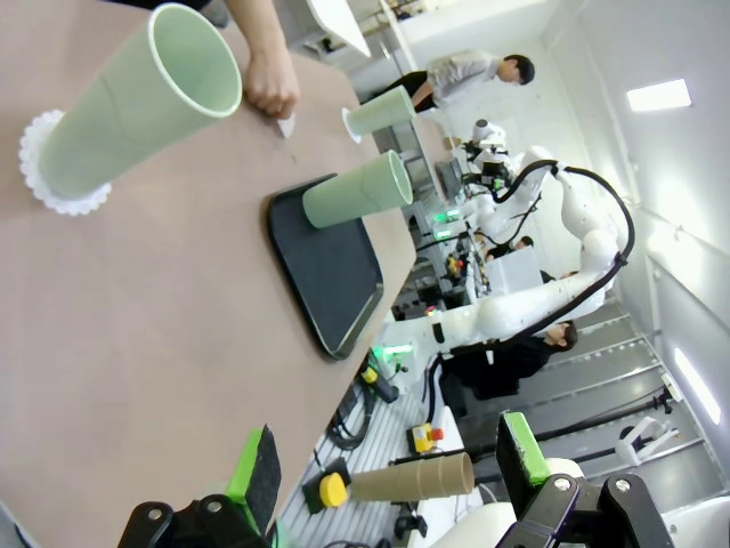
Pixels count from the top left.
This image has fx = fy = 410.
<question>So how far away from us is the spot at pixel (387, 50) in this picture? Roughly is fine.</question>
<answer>It's about 358 centimeters away.</answer>
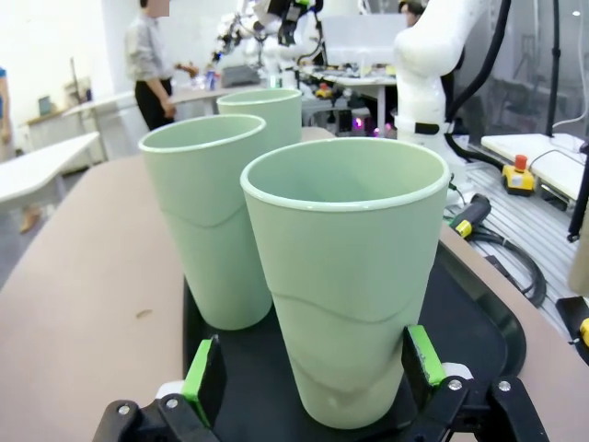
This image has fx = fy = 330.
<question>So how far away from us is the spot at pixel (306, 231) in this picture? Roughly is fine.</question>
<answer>It's about 11 centimeters away.</answer>
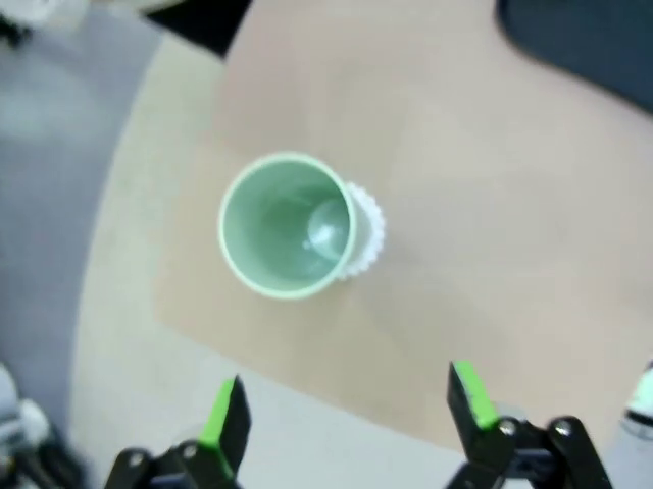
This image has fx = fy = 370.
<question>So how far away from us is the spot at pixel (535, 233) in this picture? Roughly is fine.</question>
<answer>It's about 33 centimeters away.</answer>
